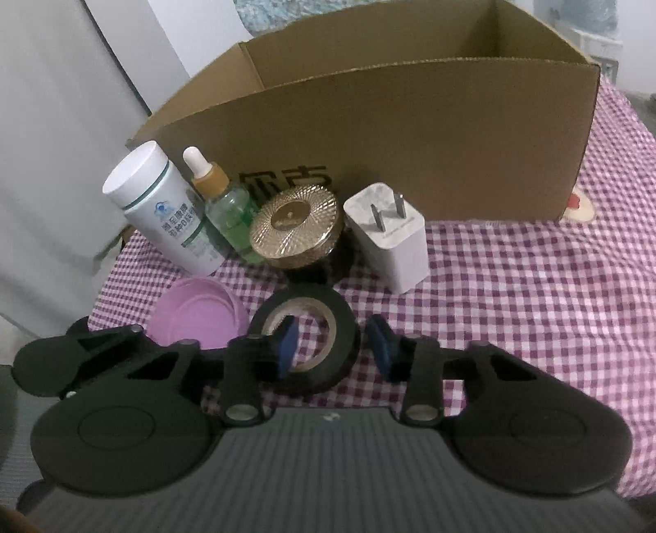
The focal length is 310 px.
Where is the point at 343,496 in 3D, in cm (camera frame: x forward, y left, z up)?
(3.7, -0.2, -3.9)

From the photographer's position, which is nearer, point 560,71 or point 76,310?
point 560,71

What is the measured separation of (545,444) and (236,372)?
0.074 m

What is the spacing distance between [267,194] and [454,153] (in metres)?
0.135

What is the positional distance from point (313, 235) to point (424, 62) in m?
0.112

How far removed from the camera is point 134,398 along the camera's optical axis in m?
0.051

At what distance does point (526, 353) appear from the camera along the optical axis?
0.463 feet

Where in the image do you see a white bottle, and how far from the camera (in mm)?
(164, 209), 190 mm

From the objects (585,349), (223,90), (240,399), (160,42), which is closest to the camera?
(240,399)

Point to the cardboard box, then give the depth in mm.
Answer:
[410,135], 154 mm

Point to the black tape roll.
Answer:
(306, 342)

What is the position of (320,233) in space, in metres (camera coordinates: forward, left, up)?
(0.176, 0.007, 0.010)

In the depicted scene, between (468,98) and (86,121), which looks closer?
(468,98)

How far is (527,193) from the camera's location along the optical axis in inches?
6.46

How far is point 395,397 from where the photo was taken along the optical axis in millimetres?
151

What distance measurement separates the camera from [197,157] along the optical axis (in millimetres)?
171

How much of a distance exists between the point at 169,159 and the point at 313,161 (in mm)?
115

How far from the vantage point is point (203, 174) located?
0.178 metres

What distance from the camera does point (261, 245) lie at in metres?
0.184

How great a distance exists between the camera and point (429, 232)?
0.206 metres
